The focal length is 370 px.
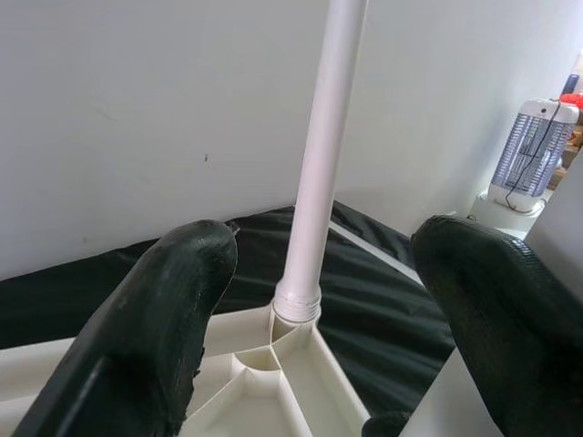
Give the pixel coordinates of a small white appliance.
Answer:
(532, 154)

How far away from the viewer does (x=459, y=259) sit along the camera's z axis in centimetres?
7.9

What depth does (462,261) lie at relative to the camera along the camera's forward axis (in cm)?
7.8

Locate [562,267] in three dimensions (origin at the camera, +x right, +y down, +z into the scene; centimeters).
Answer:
(5.4, 0.9, 7.5)

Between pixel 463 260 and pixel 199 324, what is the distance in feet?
0.183

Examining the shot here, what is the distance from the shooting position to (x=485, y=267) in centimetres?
7.3

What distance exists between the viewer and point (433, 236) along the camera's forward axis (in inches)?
3.54

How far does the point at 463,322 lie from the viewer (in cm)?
8.0

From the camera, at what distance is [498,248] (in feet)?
0.242

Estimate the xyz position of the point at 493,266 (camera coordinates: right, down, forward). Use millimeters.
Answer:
(38, 9, 72)

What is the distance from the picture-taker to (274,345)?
31.6 cm

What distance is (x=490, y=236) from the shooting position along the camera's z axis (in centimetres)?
7.8
